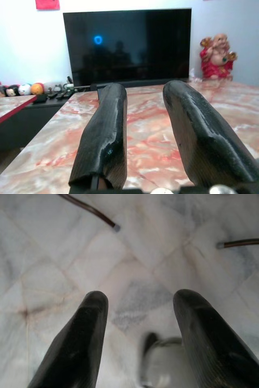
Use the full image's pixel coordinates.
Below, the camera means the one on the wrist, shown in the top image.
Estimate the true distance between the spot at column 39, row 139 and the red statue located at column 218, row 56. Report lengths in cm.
The spot at column 39, row 139 and the red statue located at column 218, row 56 sit about 149.8 cm from each other.
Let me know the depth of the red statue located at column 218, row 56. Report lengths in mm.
The distance between the lens and the red statue located at column 218, row 56 is 1426 mm.
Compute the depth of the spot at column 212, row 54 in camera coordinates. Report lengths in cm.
From the viewpoint of this photo, the spot at column 212, row 54 is 142.9 cm away.
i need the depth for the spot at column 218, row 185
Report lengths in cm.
In this image, the depth of the spot at column 218, row 185 is roughly 6.7 cm.
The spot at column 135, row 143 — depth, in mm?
The spot at column 135, row 143 has a depth from the camera of 376 mm.
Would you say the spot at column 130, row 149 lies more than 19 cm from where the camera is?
Yes
